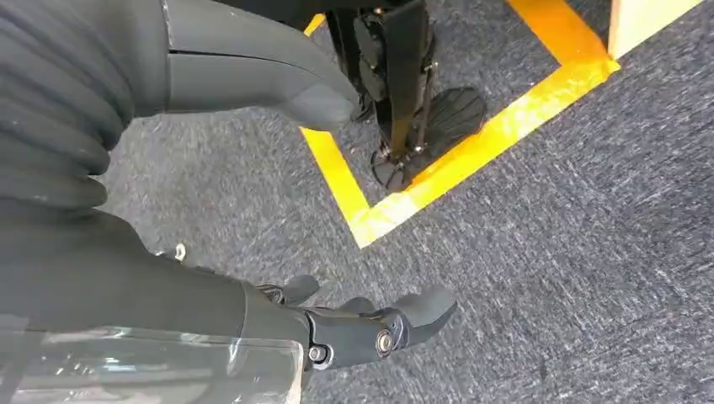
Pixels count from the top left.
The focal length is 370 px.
the spot at (426,381) camera distance (centimetres): 61.6
the spot at (252,143) camera depth (centimetres): 91.2
further back: the spot at (619,206) or the spot at (455,279): spot at (455,279)
dist the spot at (426,381) to the spot at (492,328) (centimetres): 14.7
depth reading for the spot at (384,152) (centimetres): 64.4
